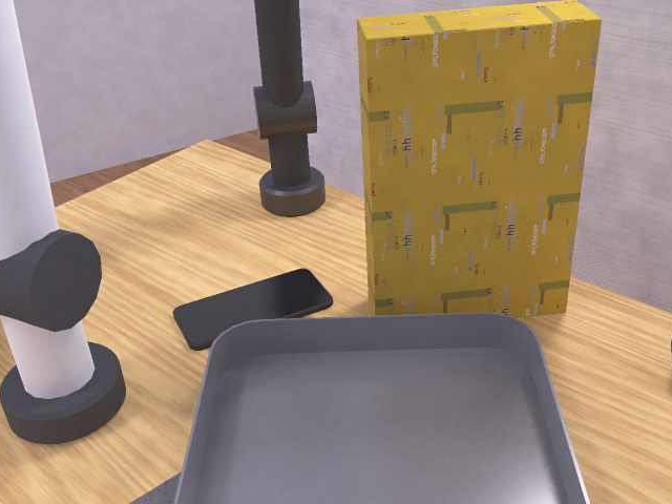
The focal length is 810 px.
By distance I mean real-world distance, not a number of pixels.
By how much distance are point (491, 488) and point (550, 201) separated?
10.21 inches

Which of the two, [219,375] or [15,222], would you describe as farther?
[219,375]

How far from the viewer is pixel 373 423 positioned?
2.190ft

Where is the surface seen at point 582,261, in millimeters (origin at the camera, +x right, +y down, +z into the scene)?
(319, 13, 1044)

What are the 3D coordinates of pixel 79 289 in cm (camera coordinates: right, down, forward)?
(-20.2, 2.9, 63.3)

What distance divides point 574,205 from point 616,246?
311 millimetres

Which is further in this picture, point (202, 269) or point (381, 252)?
point (202, 269)

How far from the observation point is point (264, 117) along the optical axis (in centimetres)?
90.7

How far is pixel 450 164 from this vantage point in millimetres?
685

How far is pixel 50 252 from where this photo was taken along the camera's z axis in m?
0.597

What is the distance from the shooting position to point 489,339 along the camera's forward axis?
28.99 inches

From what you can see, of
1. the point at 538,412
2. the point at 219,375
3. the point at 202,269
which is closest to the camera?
the point at 538,412

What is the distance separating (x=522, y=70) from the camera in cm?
64.7

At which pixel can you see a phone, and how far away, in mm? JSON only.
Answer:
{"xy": [251, 305], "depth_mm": 811}

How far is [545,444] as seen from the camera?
2.093ft

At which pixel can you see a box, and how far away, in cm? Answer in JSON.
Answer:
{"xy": [475, 155], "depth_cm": 68.3}

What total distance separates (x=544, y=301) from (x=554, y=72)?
230mm

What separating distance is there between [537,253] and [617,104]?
0.904 feet

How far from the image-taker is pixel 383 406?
2.243ft
